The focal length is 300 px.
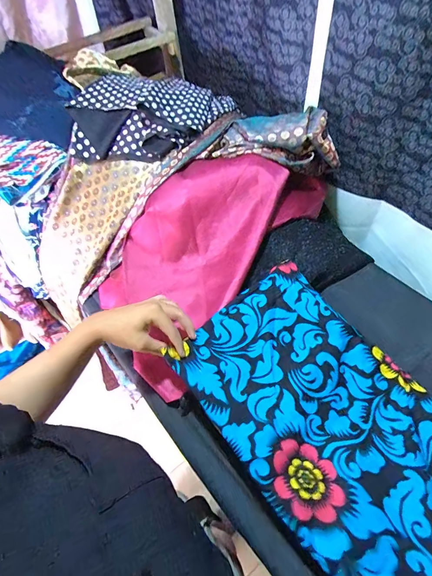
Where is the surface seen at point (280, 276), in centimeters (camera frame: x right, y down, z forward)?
(10.1, -1.9, 47.8)

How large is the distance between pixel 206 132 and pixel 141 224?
0.24 meters

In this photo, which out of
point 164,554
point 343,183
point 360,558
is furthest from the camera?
point 343,183

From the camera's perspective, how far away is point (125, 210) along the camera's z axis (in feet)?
1.91

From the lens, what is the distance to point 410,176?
63.7 centimetres

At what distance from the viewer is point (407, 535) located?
32.1 centimetres

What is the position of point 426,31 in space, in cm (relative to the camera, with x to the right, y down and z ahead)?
(33.2, -40.6, 47.8)

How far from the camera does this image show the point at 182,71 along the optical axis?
103.2 cm

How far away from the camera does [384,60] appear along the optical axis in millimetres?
536

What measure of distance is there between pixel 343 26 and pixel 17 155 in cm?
65.9

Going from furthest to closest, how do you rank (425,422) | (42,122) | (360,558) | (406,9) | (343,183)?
1. (343,183)
2. (42,122)
3. (406,9)
4. (425,422)
5. (360,558)

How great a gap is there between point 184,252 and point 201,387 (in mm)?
256

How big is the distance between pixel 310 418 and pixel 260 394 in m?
0.07

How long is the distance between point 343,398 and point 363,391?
0.03 meters

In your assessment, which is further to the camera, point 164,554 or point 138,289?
point 138,289

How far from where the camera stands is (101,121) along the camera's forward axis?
0.60 metres

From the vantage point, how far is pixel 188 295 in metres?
0.53

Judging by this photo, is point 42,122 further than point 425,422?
Yes

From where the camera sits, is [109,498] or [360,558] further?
[360,558]

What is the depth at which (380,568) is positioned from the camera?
301mm

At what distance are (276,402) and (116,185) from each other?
0.49m

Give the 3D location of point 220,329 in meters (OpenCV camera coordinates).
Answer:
(0.006, 0.061, 0.443)

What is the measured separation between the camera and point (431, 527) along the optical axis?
32.2cm
